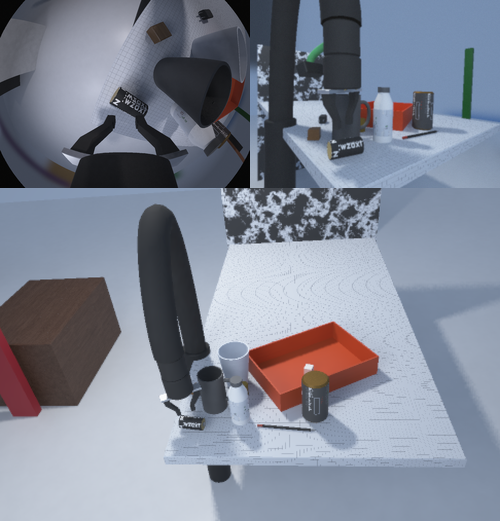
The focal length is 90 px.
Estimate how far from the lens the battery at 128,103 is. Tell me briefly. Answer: The battery at 128,103 sits 0.130 metres from the camera.
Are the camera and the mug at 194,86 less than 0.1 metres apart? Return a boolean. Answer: True
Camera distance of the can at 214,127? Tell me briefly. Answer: The camera depth at the can at 214,127 is 0.145 metres.
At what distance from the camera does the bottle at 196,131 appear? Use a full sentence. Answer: In camera coordinates, the bottle at 196,131 has a depth of 0.090 metres.
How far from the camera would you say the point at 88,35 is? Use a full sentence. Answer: The point at 88,35 has a depth from the camera of 0.594 metres.
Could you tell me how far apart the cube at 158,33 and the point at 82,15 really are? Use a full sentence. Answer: The real-world distance between the cube at 158,33 and the point at 82,15 is approximately 0.910 metres.
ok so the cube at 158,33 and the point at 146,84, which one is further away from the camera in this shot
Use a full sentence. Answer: Seen from the camera, of the cube at 158,33 and the point at 146,84 the further one is the point at 146,84.
